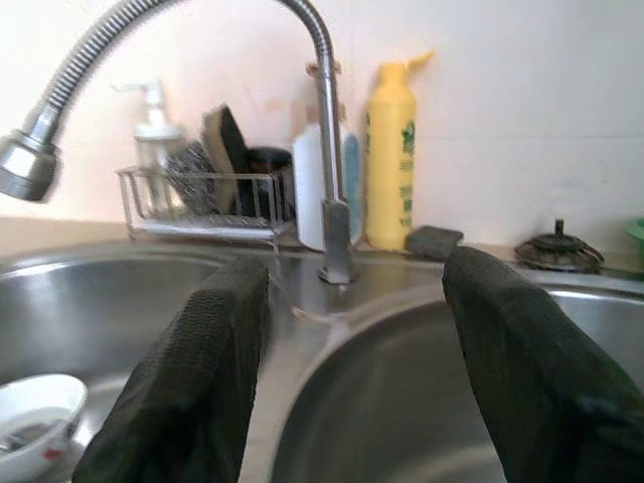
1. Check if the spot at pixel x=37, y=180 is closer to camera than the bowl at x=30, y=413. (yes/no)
yes
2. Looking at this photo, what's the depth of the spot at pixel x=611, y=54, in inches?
roughly 14.4 inches
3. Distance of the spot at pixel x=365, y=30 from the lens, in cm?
roughly 41.8 centimeters
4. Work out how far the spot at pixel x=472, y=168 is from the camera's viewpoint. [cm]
roughly 42.6 centimeters
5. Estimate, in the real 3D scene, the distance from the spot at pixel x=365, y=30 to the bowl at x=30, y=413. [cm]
roughly 51.8 centimeters
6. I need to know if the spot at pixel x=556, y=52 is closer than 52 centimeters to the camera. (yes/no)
yes
